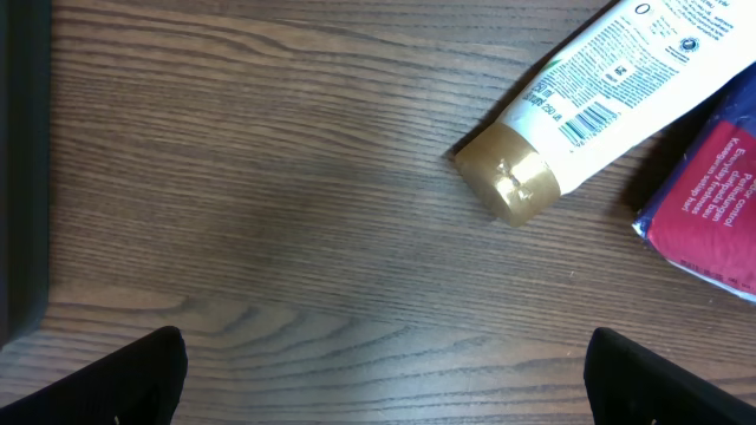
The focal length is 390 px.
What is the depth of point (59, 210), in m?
0.227
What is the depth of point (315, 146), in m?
0.217
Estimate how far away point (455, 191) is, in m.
0.219
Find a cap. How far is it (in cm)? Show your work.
Location: (508, 175)
Edge pixels: (477, 138), (539, 211)
Size in the image = √((539 - 477)² + (211 - 138)²) = 96 px
Physical size ≈ 4.4 cm
Distance = focal length × physical size / size in the image = 390 × 4.4 / 96 = 17.9 cm
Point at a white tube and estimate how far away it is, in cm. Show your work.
Location: (663, 51)
Edge pixels: (574, 41), (646, 137)
Size in the image = √((646 - 574)² + (137 - 41)²) = 120 px
Physical size ≈ 5.7 cm
Distance = focal length × physical size / size in the image = 390 × 5.7 / 120 = 18.5 cm
